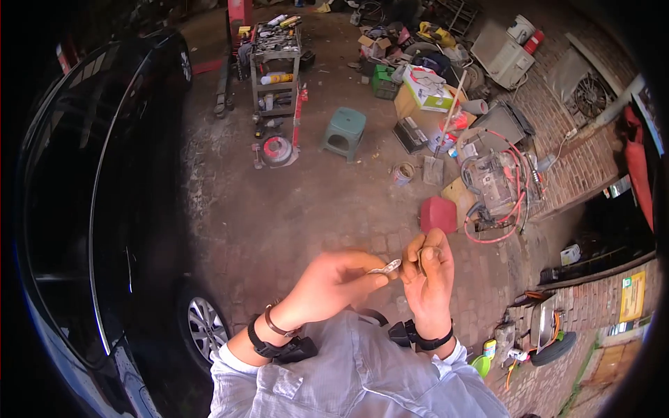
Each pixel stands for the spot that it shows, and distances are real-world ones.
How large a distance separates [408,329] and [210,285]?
4.841 ft

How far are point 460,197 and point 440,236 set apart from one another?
1591 millimetres

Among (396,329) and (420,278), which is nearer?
(420,278)

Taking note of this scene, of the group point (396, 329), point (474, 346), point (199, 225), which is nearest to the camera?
point (396, 329)

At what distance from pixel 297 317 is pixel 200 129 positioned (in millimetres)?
2159

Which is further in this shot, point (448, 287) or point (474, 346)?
point (474, 346)

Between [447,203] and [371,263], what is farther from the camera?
[447,203]

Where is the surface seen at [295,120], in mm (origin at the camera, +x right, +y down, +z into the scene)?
(-321, -597, 1343)

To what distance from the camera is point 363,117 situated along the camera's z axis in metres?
1.569

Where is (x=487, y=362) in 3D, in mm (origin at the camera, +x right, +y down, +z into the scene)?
(1342, 1426, 1262)

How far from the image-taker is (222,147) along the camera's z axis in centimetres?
166.8

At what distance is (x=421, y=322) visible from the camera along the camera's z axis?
0.282m

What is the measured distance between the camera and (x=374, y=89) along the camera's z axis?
2.204 meters

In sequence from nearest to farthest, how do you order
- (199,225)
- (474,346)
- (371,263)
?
(371,263) < (199,225) < (474,346)

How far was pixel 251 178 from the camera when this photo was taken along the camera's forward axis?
1.605 m

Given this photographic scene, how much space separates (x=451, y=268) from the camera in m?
0.255

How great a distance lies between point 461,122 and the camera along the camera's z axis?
170.6 cm

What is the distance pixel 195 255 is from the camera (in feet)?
4.302

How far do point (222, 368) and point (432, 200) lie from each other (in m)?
1.673

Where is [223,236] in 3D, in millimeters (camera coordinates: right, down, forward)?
(-893, 205, 1420)

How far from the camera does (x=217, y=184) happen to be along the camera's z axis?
1554 mm

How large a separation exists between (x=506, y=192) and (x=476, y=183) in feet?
0.889

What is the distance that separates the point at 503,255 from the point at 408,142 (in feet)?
5.581
